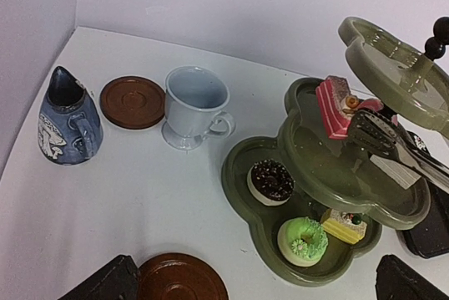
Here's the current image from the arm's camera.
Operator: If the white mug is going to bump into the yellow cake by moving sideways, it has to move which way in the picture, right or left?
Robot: right
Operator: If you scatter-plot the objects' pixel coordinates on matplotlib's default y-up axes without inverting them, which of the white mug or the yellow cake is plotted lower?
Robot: the white mug
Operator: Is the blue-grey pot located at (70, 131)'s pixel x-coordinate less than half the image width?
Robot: yes
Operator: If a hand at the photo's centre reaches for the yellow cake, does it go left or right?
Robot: right
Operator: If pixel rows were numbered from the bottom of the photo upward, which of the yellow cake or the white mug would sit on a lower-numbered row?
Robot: the yellow cake
